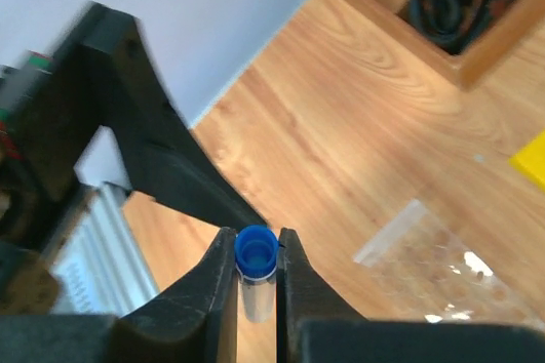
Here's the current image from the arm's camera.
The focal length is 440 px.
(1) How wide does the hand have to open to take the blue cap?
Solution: 1.2 cm
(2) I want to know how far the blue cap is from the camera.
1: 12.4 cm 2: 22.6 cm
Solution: 1: 12.4 cm
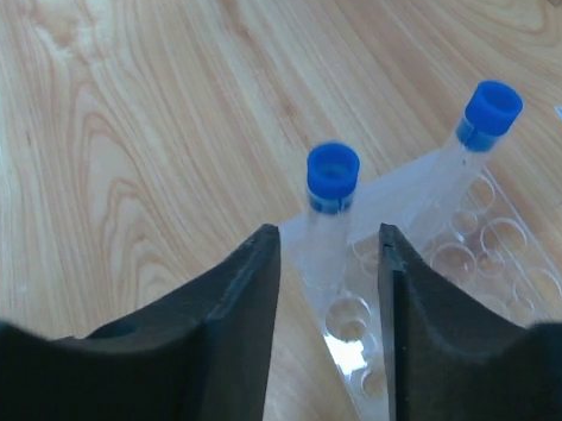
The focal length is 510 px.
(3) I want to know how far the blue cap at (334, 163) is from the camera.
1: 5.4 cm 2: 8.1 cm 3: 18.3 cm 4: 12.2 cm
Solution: 4: 12.2 cm
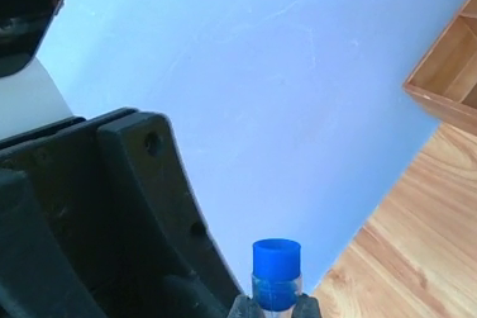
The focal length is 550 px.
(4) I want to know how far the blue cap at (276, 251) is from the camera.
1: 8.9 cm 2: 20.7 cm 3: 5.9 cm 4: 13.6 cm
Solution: 4: 13.6 cm
